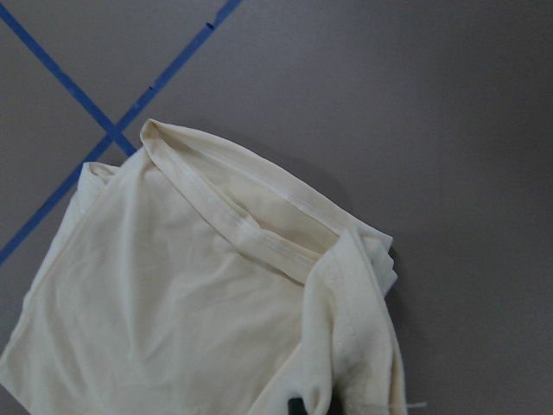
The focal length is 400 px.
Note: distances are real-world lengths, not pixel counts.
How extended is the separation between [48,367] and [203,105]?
0.836ft

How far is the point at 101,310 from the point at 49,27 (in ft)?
0.91

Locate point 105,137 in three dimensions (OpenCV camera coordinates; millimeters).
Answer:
(-155, -62, 360)

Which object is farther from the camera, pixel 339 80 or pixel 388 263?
pixel 388 263

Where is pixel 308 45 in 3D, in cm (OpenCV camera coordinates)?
(2.5, -13.2, 32.9)

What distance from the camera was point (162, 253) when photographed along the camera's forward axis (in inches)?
12.81

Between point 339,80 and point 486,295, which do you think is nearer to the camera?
point 486,295

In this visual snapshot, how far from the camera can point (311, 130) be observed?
1.052ft

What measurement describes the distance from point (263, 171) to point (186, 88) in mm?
110

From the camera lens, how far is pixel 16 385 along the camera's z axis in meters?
0.34

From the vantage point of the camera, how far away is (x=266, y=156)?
327mm

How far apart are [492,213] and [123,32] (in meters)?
0.35

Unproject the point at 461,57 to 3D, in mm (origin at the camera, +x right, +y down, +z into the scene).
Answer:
(140, -113, 303)

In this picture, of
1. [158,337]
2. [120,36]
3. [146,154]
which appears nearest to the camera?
[158,337]

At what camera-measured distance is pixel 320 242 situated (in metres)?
0.30

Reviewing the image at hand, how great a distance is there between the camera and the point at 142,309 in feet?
1.05

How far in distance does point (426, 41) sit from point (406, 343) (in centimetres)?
23.0

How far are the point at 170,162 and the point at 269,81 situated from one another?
4.14 inches

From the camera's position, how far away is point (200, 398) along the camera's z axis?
30.2cm

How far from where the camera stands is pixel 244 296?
0.31 meters

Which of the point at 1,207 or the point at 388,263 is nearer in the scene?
the point at 388,263

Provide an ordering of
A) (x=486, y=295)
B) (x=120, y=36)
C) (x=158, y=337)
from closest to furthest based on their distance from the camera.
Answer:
(x=486, y=295) < (x=158, y=337) < (x=120, y=36)

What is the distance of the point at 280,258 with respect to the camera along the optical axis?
30.1cm
